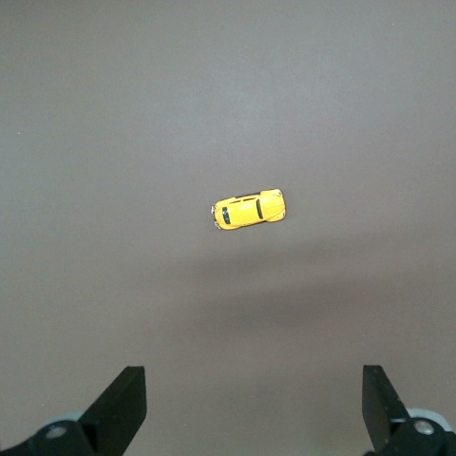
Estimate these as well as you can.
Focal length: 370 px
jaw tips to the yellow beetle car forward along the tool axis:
38.2 cm.
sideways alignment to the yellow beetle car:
5.5 cm to the left.
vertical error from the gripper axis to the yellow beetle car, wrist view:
5.7 cm up.
